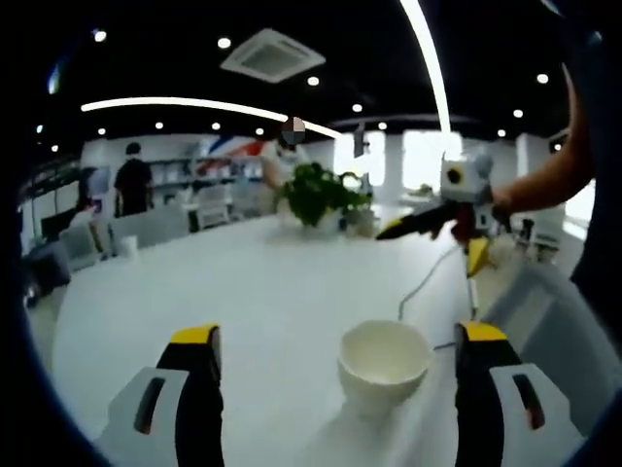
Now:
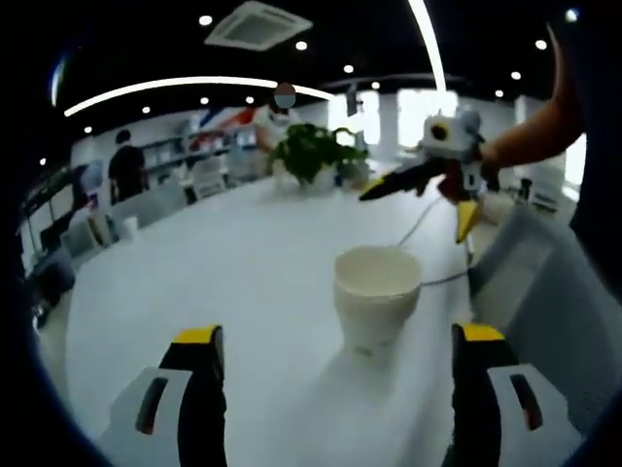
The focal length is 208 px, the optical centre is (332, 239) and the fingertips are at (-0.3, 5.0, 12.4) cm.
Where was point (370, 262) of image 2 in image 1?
[377, 337]
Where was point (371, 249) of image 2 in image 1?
[378, 324]
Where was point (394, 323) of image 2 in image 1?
[395, 401]
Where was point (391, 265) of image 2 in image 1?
[397, 342]
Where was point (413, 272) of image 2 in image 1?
[420, 352]
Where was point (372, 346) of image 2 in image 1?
[372, 414]
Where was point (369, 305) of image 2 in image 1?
[372, 384]
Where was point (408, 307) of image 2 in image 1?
[414, 388]
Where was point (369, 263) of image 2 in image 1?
[376, 338]
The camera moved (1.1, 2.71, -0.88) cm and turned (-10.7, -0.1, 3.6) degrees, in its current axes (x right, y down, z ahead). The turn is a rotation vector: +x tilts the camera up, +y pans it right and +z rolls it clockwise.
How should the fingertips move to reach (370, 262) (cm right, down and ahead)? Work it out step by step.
In image 1: (377, 337)
Lens distortion: too large to triangulate
Depth ~ 16.9 cm
Right of the camera = (x - centre x) * depth / focal length = (370 - 332) * 16.9 / 208 = 3.1 cm
Down from the camera = (y - centre y) * depth / focal length = (262 - 239) * 16.9 / 208 = 1.9 cm
Offset = (right, down, depth) - fingertips = (3.1, 1.9, 16.9) - (-0.3, 5.0, 12.4) = (3.4, -3.1, 4.5) cm
Would the fingertips close on that exact spot? no
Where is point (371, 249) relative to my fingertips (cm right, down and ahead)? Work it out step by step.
In image 1: (378, 324)
Lens distortion: too large to triangulate
Depth ~ 18.5 cm
Right of the camera = (x - centre x) * depth / focal length = (371 - 332) * 18.5 / 208 = 3.5 cm
Down from the camera = (y - centre y) * depth / focal length = (249 - 239) * 18.5 / 208 = 0.9 cm
Offset = (right, down, depth) - fingertips = (3.5, 0.9, 18.5) - (-0.3, 5.0, 12.4) = (3.8, -4.1, 6.1) cm
Would the fingertips close on that exact spot? no
